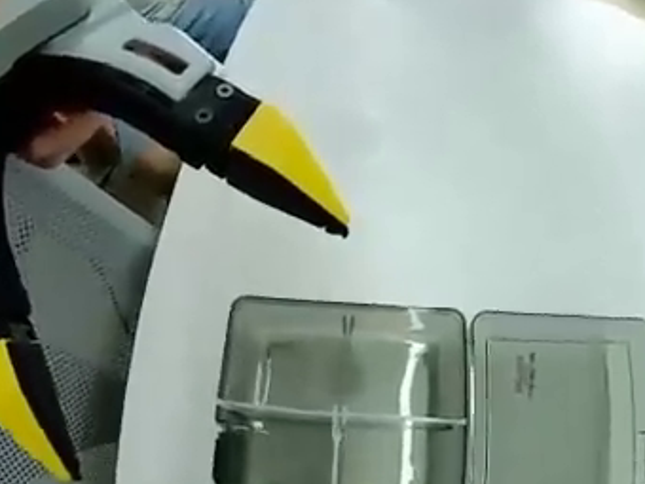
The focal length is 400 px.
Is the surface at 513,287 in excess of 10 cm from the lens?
Yes.
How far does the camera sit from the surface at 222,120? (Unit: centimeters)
~11.8 cm.
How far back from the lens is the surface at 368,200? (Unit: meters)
~0.279 m.
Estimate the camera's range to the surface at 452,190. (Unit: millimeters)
~281 mm.
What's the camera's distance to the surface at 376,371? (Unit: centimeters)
~21.6 cm.
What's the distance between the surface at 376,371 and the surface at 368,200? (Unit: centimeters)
~11.9 cm.
